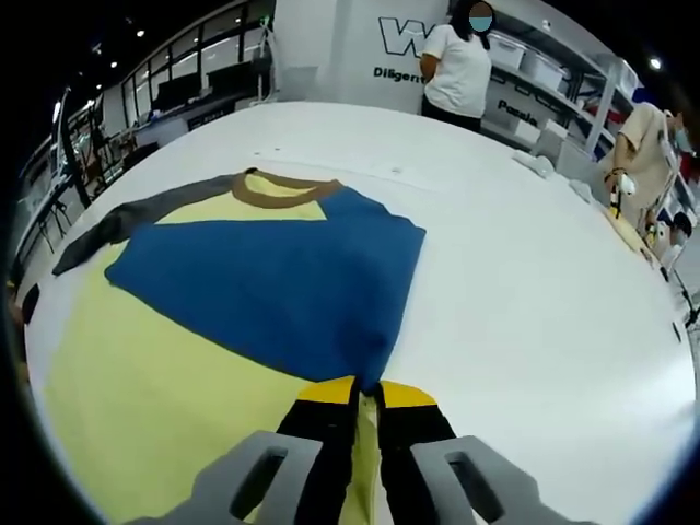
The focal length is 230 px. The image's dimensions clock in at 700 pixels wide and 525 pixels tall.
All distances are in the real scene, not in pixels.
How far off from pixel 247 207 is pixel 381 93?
2.417 meters

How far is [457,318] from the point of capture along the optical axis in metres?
0.155

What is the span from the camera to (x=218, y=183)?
9.48 inches

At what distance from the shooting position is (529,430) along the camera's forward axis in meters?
0.098

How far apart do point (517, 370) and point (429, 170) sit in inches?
11.83

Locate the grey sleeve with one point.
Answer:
(120,225)

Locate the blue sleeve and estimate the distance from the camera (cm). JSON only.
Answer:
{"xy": [273, 290], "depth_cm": 14.7}

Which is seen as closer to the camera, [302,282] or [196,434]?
[196,434]

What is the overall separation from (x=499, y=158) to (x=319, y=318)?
61.5 centimetres

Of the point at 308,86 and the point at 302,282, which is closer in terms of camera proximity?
the point at 302,282

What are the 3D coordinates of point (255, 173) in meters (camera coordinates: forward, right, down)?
(0.254, -0.138, -0.129)

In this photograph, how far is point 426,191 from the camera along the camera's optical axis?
0.270m

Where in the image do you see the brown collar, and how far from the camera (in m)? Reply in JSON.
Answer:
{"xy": [280, 189], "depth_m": 0.231}

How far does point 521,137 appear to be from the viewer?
1.357 m

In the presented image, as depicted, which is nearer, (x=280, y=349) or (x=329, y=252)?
(x=280, y=349)

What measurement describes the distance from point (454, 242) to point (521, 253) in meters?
0.090

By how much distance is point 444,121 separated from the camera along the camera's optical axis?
102.1cm

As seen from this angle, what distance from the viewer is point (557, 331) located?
0.151m

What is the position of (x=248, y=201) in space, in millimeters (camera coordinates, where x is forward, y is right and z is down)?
(215, -121, -77)

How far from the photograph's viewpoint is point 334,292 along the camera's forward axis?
0.487 ft
